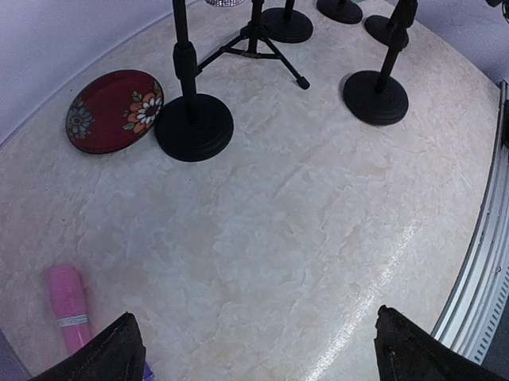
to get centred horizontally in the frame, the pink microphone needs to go right.
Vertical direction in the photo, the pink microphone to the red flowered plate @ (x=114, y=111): up.
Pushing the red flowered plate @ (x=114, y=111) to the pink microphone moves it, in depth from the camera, closer
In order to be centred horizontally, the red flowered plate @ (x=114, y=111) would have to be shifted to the right.
